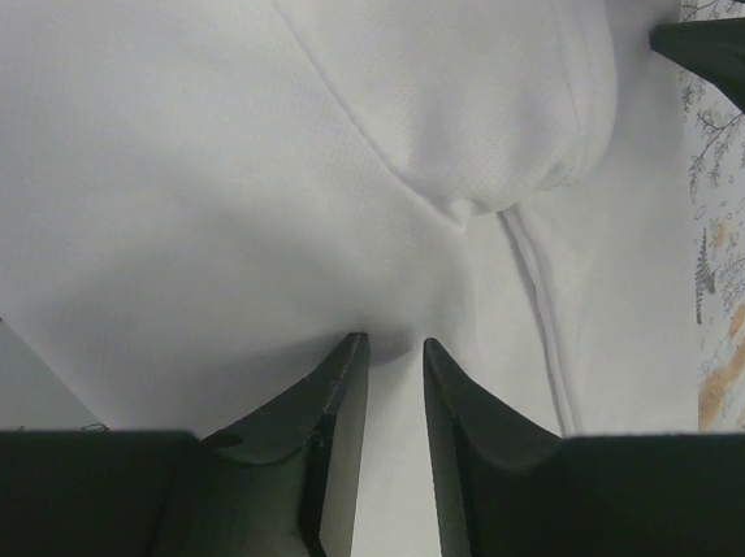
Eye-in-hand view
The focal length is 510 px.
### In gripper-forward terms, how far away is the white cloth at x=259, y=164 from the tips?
approx. 1.5 centimeters

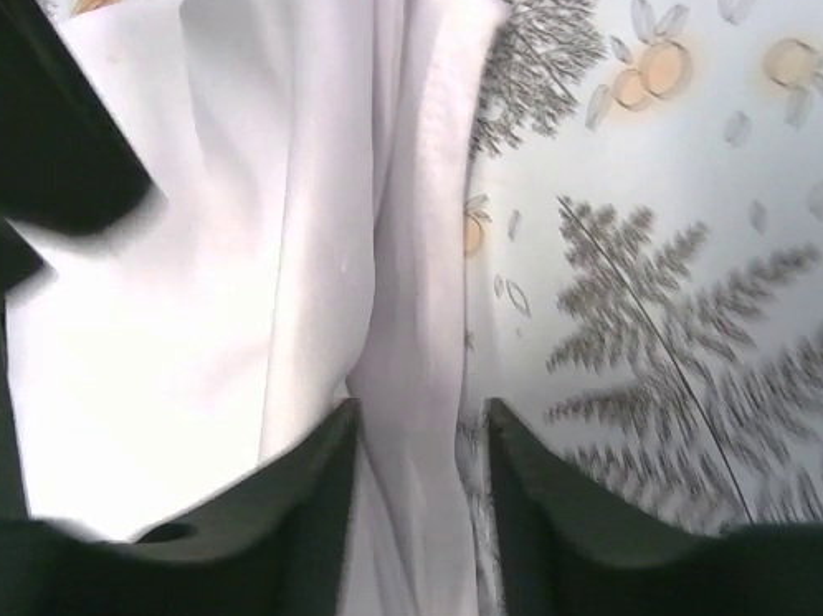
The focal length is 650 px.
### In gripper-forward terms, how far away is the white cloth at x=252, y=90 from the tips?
approx. 6.9 centimeters

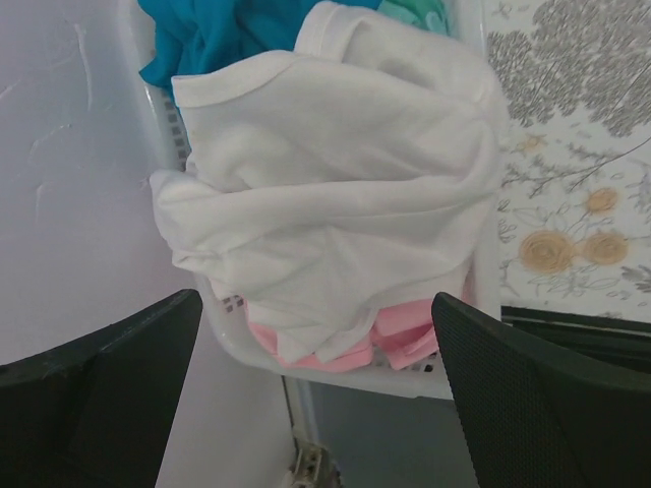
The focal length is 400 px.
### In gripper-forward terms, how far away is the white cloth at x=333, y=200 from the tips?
approx. 7.7 centimeters

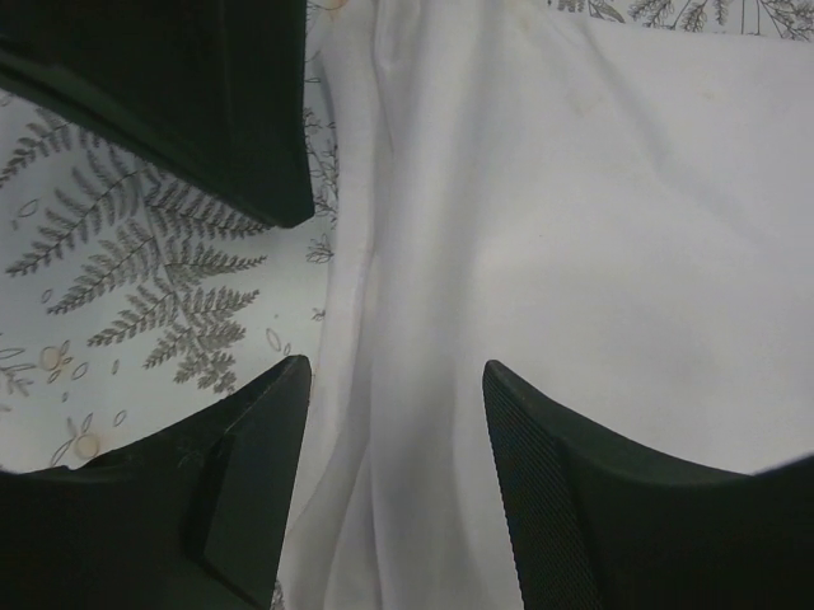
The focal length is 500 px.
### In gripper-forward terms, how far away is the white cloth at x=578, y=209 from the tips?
approx. 7.2 centimeters

